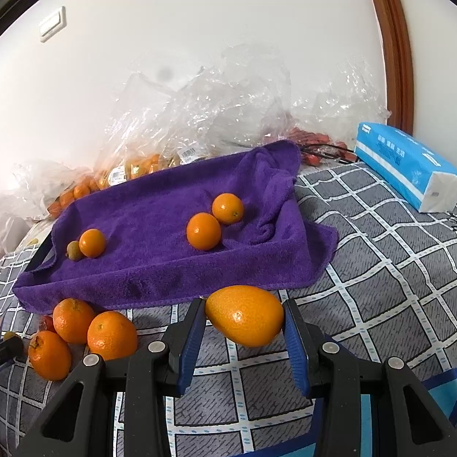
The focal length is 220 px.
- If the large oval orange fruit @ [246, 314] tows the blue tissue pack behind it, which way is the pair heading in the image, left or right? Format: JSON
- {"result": "left"}
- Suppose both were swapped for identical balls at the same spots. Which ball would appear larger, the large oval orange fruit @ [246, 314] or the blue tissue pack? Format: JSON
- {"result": "the large oval orange fruit"}
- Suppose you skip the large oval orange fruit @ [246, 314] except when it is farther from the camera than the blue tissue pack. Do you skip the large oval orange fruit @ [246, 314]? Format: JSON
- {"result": "yes"}
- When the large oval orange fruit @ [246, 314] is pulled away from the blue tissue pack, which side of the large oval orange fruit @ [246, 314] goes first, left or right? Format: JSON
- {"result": "left"}
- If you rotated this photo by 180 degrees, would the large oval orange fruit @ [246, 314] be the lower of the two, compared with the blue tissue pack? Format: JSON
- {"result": "no"}
